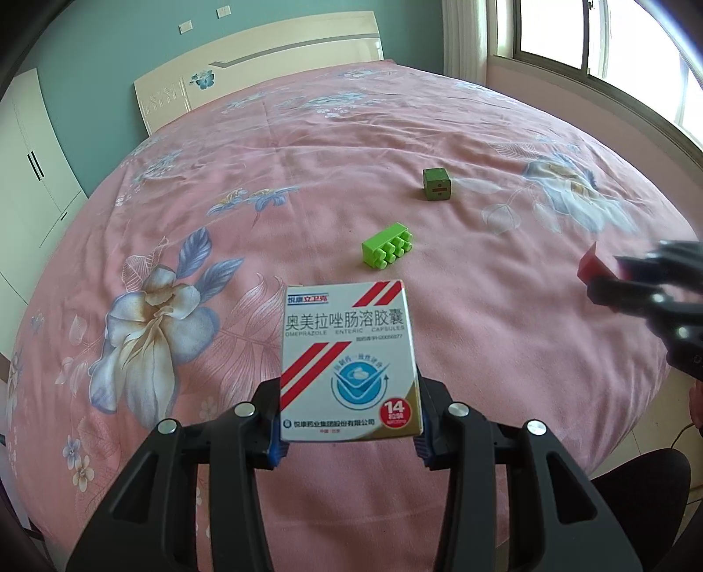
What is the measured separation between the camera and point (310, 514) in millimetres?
119

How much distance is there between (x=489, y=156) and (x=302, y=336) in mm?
417

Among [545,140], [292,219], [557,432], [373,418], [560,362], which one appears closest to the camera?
[373,418]

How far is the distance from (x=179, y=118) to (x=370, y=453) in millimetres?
2083

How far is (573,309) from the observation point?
179mm

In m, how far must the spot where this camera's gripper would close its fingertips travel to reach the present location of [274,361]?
0.081

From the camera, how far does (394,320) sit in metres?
0.089

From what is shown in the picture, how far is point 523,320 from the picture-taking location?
18.4cm

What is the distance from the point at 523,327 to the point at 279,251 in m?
0.237

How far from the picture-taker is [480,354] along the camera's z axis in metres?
0.171

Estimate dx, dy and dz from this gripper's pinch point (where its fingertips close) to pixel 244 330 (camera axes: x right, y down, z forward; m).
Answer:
(-0.088, -0.005, 0.070)

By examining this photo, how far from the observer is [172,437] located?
58 millimetres

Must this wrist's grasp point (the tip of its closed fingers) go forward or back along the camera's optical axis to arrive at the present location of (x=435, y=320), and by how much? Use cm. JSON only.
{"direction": "forward", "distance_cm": 6.3}

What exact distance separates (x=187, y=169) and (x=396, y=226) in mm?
540

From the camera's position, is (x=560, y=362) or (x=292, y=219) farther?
(x=292, y=219)

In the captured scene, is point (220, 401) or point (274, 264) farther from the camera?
point (274, 264)

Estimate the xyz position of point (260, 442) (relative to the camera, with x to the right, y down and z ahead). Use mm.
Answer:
(-28, 44, 67)

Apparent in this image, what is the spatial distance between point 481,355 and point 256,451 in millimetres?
158

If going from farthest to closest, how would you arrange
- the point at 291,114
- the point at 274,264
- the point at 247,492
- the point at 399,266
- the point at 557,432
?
1. the point at 291,114
2. the point at 274,264
3. the point at 399,266
4. the point at 557,432
5. the point at 247,492

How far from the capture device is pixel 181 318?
21.8 centimetres

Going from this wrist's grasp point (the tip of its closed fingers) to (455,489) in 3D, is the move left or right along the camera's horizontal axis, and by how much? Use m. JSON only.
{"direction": "right", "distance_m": 0.025}

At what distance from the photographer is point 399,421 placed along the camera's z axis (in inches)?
2.87

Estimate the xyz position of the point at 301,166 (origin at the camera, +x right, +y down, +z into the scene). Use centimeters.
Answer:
(-8.1, -19.2, 37.3)

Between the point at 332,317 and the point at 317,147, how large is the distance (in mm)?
434

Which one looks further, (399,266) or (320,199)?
(320,199)

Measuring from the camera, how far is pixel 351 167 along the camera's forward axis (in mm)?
353

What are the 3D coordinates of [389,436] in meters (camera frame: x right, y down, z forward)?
(0.010, 0.042, 0.071)
